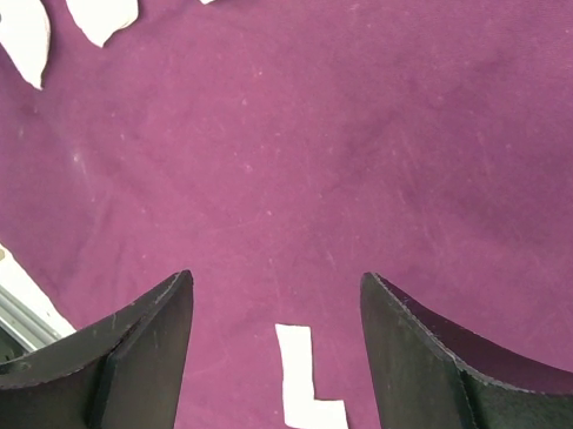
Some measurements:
<question>How far the fingers are from the purple cloth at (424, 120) (cm)? Answer in JSON.</question>
<answer>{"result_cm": 11.6}</answer>
